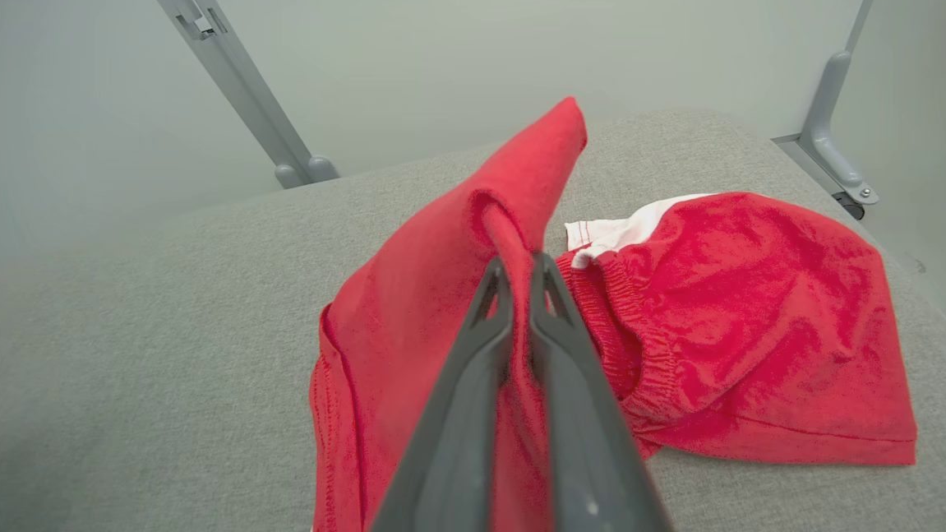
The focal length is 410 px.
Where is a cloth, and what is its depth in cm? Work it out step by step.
Position in the image: (727, 284)
Edge pixels: (734, 458), (739, 192)
Apparent span = √((739 − 734)² + (458 − 192)²) = 266 px
Physical span ≈ 14.9 cm
Distance = focal length × physical span ÷ apparent span = 410 × 14.9 ÷ 266 = 23.0 cm
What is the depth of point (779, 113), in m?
0.771
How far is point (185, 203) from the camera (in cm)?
78.7
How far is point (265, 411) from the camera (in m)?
0.259
